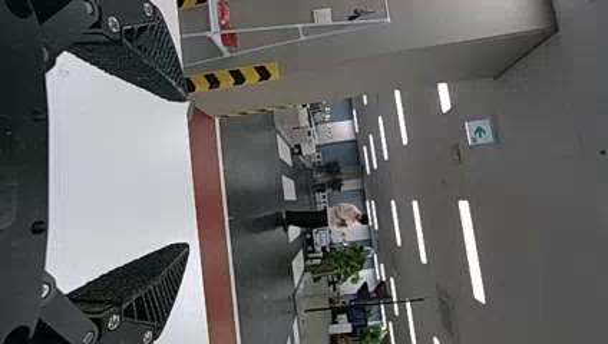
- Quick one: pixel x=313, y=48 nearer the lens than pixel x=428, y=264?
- Yes
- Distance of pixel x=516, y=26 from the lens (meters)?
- 2.07m
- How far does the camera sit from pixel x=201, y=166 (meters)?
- 2.75m
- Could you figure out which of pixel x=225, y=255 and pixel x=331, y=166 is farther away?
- Pixel x=331, y=166
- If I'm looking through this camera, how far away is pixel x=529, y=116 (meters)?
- 2.45m
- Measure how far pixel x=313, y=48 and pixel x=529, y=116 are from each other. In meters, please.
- 1.80m
